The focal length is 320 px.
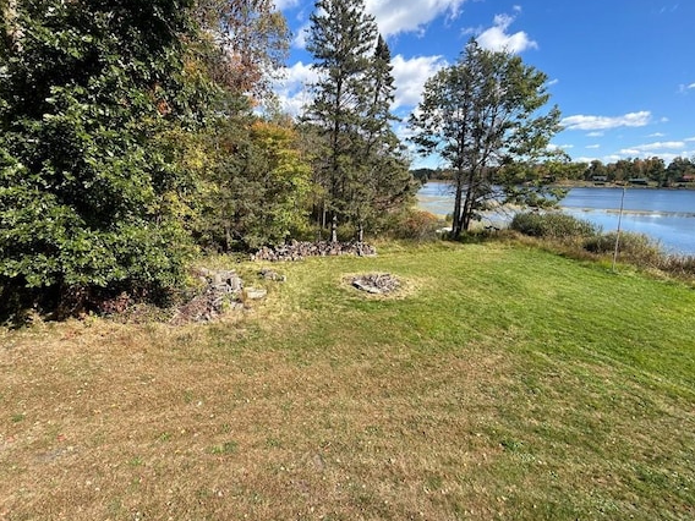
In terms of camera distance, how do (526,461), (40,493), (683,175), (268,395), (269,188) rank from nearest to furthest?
(40,493), (526,461), (268,395), (269,188), (683,175)

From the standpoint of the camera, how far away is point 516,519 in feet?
9.49

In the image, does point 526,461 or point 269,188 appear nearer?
point 526,461

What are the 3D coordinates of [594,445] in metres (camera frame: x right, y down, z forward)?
(2.75, 2.07, 3.86)

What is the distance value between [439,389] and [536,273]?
26.5 feet

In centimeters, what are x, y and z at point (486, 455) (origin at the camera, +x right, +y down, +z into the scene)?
(145, 205, 356)

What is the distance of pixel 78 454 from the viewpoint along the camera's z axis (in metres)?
2.98

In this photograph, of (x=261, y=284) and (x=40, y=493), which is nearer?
(x=40, y=493)

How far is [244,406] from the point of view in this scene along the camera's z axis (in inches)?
156

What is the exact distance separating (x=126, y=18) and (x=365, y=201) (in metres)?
9.20

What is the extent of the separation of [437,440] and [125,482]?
3069mm

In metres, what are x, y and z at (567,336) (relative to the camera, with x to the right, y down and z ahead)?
(4.20, 1.45, 6.49)

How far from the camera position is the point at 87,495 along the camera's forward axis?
2.58m

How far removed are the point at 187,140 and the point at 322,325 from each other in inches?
212

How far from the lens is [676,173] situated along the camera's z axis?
135 ft

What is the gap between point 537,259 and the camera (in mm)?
12914

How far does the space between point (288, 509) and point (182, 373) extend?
8.44 ft

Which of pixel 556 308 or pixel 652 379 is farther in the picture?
pixel 556 308

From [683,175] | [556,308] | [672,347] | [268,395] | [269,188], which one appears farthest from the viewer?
[683,175]

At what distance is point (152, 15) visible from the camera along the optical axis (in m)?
4.79

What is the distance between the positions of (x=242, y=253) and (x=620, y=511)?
1042 centimetres

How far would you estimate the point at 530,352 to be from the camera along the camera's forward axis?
584 cm

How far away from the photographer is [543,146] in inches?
584
